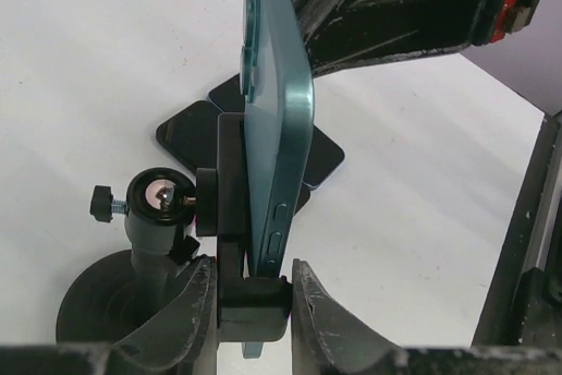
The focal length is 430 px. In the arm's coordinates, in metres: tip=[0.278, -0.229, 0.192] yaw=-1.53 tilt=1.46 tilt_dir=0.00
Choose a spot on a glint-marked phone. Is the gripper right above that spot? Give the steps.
Glint-marked phone: at (276, 70)
Where the gripper would land: (258, 260)
Gap right in the image ≈ -0.015 m (as if seen from straight overhead; perspective puts the point's pixel right of the landing spot)
Gap up in the image ≈ 0.015 m
Image right, in the arm's axes = (cos(yaw), sin(yaw)) = (cos(-1.53), sin(-1.53)) = (0.041, -0.999)
Image up, in the arm's axes = (-sin(yaw), cos(yaw)) = (0.999, 0.041)
Move = gap right × image right + gap up × image up = -0.015 × (0.041, -0.999) + 0.015 × (0.999, 0.041) = (0.014, 0.016) m
New position = tip + move = (0.278, -0.229) + (0.014, 0.016) = (0.292, -0.213) m
Length of the move = √(0.014² + 0.016²) = 0.021 m
Lined up (within 0.02 m)? 0.021 ≥ 0.02, so no
